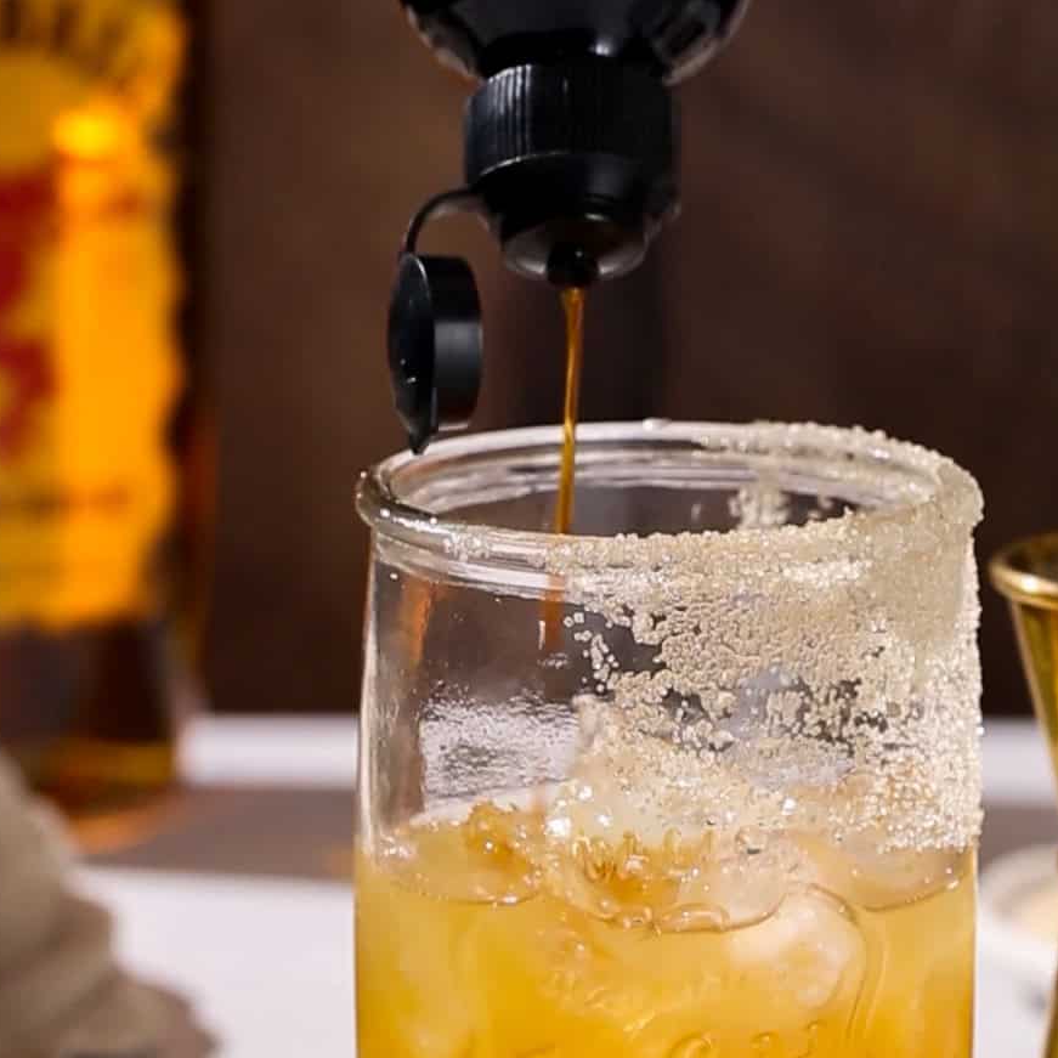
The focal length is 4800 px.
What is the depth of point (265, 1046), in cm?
73.3
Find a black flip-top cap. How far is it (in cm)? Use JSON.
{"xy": [573, 164], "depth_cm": 55.6}
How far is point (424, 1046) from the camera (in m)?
0.542
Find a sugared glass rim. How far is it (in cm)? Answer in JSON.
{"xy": [668, 457], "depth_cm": 58.7}
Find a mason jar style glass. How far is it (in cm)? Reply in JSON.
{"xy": [668, 993], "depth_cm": 52.9}
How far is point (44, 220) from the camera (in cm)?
85.9
